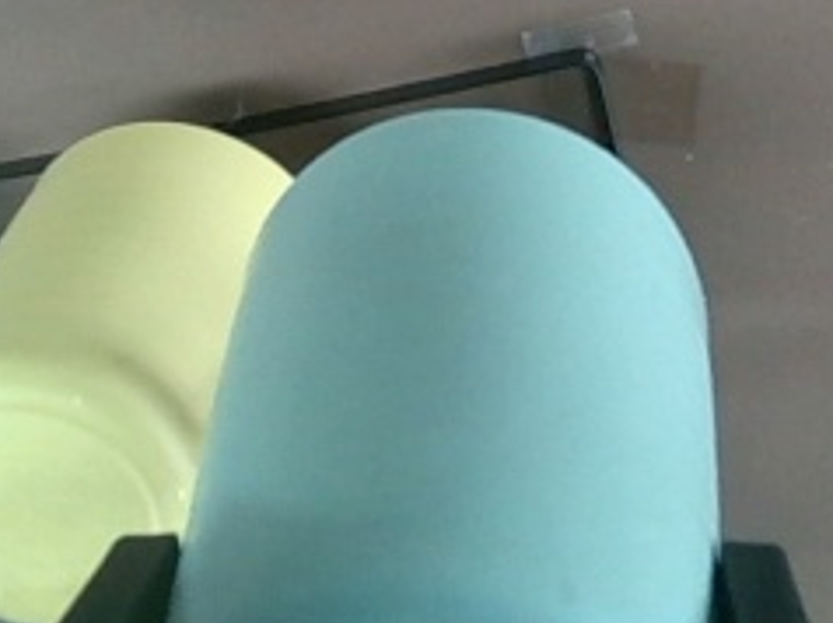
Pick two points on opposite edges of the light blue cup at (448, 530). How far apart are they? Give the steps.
Physical span: about 5.6 cm
Edges: (190, 530), (715, 530)
Span in the image = 715 - 190 = 525 px
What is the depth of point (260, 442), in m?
0.147
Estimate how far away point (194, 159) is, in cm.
27.9
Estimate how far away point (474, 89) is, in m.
0.362
